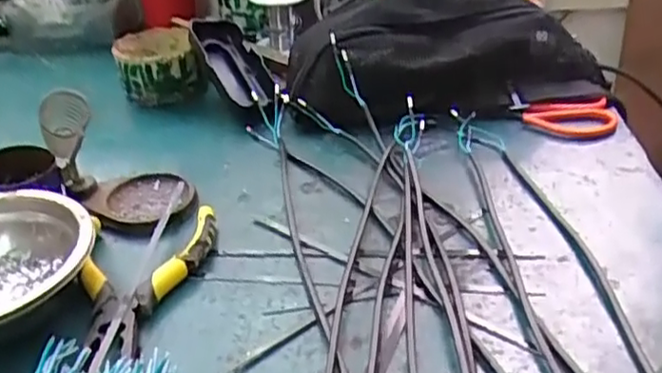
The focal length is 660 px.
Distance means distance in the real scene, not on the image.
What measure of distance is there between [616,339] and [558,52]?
263 millimetres

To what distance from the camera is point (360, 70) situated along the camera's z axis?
527mm

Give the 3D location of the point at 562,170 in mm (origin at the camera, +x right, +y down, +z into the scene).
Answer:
(169, -11, 482)

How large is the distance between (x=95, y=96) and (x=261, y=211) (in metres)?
0.230

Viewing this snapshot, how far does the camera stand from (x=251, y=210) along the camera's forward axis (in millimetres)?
469

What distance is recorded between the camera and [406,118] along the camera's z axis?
513 mm

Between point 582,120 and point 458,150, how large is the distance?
0.346 ft

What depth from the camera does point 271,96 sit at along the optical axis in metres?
0.563

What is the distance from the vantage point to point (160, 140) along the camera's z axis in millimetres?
556

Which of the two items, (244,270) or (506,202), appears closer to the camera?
(244,270)

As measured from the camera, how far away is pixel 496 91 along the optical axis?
52.7cm

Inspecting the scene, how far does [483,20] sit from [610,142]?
0.444 feet

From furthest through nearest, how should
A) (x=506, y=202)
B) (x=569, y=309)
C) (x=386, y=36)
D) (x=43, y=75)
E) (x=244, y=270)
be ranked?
(x=43, y=75) → (x=386, y=36) → (x=506, y=202) → (x=244, y=270) → (x=569, y=309)

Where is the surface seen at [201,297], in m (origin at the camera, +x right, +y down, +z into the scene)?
(-0.078, 0.067, 0.398)

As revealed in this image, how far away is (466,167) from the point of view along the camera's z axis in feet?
1.605

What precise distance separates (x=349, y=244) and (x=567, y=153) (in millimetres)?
192

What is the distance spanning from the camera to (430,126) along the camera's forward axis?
21.10 inches

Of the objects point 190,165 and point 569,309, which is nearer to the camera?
point 569,309

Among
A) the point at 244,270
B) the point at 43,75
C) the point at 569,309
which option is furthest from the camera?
the point at 43,75

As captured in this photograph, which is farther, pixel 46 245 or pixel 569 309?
pixel 46 245

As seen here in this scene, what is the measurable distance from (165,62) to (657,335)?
436mm

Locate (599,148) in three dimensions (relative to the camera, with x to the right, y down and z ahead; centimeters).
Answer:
(20.5, -2.9, 50.3)

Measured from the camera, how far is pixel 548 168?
0.485 meters
